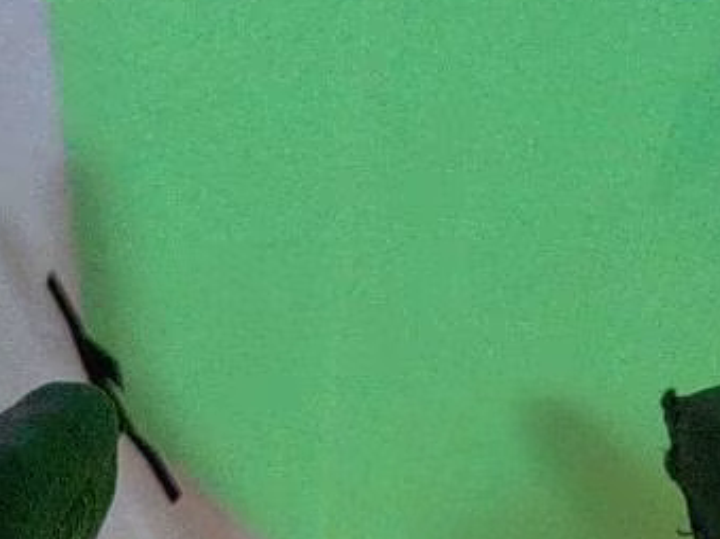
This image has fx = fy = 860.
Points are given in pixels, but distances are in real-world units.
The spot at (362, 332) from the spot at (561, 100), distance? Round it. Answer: Approx. 10 centimeters.
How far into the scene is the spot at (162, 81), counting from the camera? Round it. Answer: Approx. 29 centimeters.
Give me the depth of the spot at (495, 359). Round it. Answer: Approx. 22 centimeters.
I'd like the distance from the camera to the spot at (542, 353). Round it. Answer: Approx. 20 centimeters.
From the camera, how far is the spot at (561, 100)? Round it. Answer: Approx. 18 centimeters.
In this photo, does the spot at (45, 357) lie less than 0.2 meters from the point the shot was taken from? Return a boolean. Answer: False
